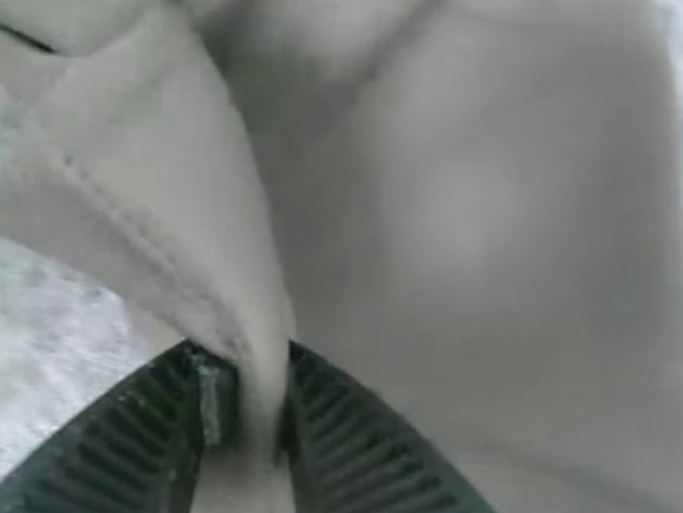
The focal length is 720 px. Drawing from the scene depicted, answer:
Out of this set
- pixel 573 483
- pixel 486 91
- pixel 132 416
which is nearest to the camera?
pixel 132 416

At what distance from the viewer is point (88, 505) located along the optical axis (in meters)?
0.087

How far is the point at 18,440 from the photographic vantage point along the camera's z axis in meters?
0.173

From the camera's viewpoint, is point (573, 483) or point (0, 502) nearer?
point (0, 502)

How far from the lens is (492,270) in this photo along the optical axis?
0.165m

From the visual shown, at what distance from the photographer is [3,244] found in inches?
6.11

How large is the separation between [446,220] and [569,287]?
0.108 feet

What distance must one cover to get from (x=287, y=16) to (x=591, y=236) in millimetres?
82

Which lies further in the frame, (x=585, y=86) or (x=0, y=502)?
(x=585, y=86)

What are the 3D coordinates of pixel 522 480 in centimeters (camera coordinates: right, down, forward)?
(4.5, 5.6, 18.5)

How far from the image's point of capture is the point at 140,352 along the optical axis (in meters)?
0.169

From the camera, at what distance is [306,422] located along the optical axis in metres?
0.109

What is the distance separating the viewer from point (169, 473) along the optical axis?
96 millimetres

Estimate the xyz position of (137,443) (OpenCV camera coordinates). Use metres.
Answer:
(-0.028, 0.026, 0.100)

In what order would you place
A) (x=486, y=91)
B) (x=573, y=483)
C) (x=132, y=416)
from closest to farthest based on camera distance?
1. (x=132, y=416)
2. (x=486, y=91)
3. (x=573, y=483)

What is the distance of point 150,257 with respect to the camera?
0.118 m

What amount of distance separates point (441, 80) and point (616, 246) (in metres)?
0.055

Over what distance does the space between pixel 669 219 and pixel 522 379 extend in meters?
0.049

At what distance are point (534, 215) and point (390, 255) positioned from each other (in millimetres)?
33

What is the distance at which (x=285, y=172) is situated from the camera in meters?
0.153

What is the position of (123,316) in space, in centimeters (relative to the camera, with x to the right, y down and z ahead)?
(-5.1, 1.4, 16.5)

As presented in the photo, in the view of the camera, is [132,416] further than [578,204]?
No

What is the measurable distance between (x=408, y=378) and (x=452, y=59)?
2.90 inches
